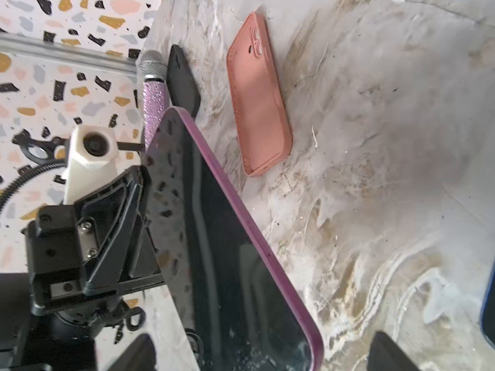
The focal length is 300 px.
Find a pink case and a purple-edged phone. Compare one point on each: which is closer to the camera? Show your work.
Pink case: at (254, 88), depth ~ 31.8 cm
Purple-edged phone: at (251, 331), depth ~ 12.5 cm
Compare the depths: 12.5 < 31.8
Closer to the camera: purple-edged phone
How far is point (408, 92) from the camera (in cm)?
18.2
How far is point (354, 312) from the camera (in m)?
0.212
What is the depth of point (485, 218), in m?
0.148
